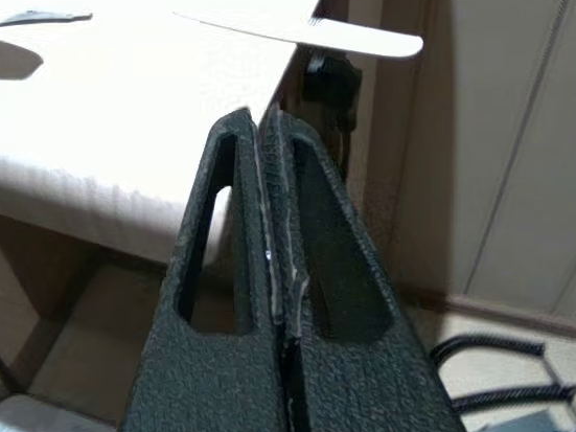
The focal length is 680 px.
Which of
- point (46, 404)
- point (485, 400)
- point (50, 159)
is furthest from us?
point (485, 400)

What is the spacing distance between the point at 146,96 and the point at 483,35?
1.612 feet

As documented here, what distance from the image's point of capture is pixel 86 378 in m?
1.114

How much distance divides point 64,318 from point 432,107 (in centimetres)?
72.7

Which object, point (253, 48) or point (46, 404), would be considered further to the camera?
point (46, 404)

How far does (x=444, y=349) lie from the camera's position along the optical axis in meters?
1.131

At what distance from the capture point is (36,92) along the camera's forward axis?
403 mm

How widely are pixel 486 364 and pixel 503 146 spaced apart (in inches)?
15.73

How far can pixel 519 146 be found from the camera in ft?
2.924

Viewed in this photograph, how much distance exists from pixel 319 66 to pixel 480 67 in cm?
39.1

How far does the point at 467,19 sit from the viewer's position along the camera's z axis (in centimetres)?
74.9

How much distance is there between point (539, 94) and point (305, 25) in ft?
1.525

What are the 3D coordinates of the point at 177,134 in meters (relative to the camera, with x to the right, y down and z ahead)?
(-0.063, -0.047, 0.375)

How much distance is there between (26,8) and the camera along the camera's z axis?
1.473ft

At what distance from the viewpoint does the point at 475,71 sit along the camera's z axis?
2.643ft

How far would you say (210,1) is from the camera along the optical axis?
0.455 meters

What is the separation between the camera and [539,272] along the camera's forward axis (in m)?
1.104

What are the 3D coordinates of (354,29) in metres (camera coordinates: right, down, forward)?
(0.044, -0.126, 0.454)

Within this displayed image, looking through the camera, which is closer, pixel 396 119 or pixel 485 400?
pixel 396 119

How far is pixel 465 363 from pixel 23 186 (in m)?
0.881

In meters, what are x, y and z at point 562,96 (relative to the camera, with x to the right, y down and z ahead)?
(0.315, -0.140, 0.812)

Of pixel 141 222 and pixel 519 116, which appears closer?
pixel 141 222

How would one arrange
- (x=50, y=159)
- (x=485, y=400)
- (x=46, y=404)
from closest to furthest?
1. (x=50, y=159)
2. (x=46, y=404)
3. (x=485, y=400)
